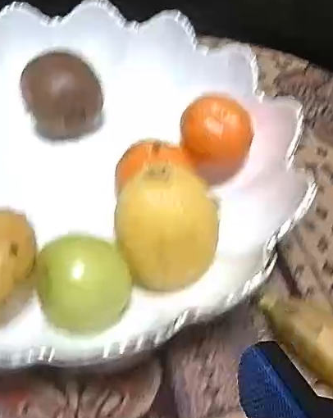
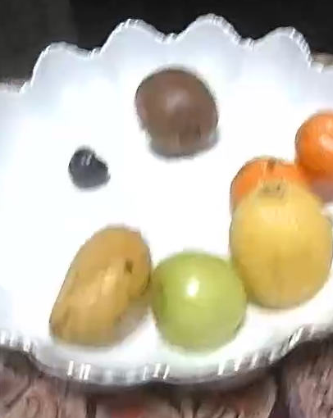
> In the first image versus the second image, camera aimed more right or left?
right
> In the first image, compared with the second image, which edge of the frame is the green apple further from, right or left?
right
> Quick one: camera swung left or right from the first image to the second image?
left
